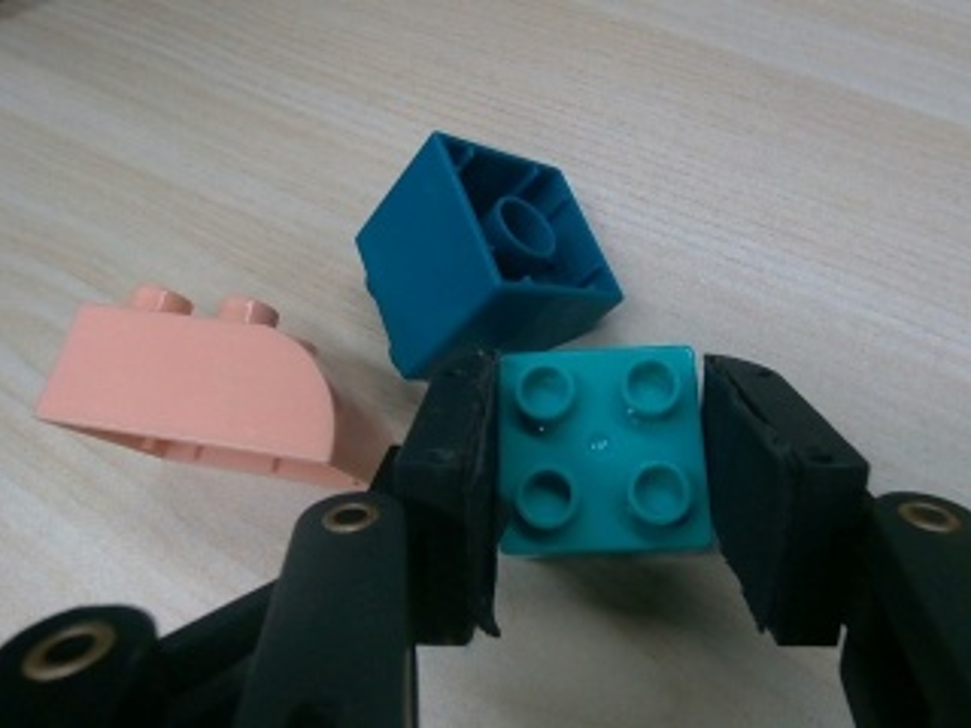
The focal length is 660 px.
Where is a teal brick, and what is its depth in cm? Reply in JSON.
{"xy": [602, 453], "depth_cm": 9.0}
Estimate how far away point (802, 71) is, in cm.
14.5
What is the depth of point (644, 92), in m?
0.15
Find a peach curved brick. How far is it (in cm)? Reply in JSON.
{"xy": [189, 383], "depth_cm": 9.7}
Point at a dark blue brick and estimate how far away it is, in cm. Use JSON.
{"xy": [490, 250], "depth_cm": 10.2}
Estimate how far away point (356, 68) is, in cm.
15.5
